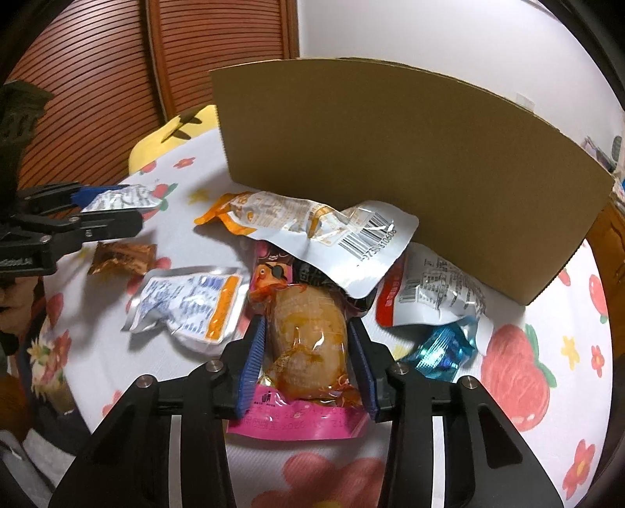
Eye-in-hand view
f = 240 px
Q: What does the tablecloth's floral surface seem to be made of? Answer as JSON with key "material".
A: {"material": "fabric"}
Q: depth from camera for the small brown wrapped snack near column 121, row 258
Answer in cm. Number only.
A: 15.0
Q: Depth estimate for the blue wrapper near column 441, row 352, please. Answer in cm. Number only.
A: 9.9
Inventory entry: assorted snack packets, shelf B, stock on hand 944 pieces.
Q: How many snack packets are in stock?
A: There are 944 pieces in stock.
Q: Tell me the distance between the blue wrapper near column 441, row 352 and the small brown wrapped snack near column 121, row 258. Answer in cm. Number only.
A: 22.6
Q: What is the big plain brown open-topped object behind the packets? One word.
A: Box
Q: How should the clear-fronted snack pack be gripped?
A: Grip it gently by its sides so the soft food inside isn't crushed.
